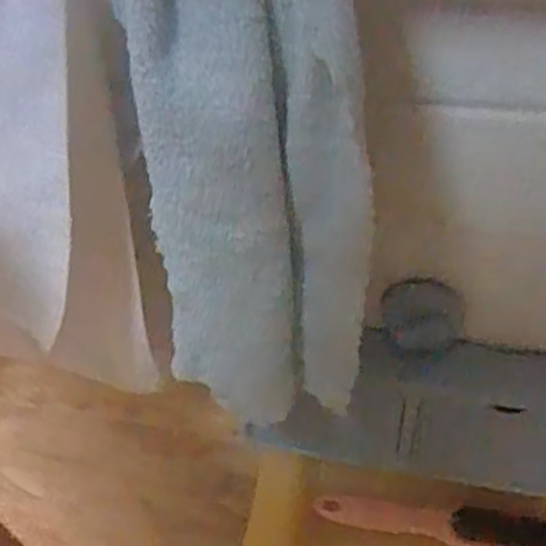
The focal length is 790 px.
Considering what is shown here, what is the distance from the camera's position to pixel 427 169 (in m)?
0.497

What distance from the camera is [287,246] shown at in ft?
1.451

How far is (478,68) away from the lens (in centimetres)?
44.0

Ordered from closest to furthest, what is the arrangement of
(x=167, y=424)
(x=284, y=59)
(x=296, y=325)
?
(x=284, y=59) → (x=296, y=325) → (x=167, y=424)

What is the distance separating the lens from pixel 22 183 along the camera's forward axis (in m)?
0.445

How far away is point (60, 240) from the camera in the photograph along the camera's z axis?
1.519 ft

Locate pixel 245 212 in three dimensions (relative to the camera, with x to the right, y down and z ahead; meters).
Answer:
(-0.015, -0.033, 0.423)

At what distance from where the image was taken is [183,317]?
0.493m

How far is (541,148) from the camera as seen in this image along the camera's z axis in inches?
18.54

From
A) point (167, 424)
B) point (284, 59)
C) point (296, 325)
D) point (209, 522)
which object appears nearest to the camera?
point (284, 59)

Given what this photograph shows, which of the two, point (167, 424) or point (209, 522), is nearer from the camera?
point (167, 424)

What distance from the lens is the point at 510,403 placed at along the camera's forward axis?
0.558 m

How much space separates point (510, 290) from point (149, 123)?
287 millimetres

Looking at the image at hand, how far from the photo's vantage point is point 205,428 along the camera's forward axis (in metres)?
0.739

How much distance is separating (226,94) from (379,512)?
1.352ft

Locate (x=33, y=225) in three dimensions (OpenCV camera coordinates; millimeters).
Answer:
(-141, -28, 460)

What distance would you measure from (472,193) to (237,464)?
0.382m

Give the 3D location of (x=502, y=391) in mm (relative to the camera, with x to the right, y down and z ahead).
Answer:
(156, 81, 559)

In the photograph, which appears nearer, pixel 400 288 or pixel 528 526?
pixel 400 288

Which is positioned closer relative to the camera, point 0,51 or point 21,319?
point 0,51

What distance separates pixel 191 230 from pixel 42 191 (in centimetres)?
8.9

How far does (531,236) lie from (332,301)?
152 mm

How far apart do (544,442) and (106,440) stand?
0.413 meters
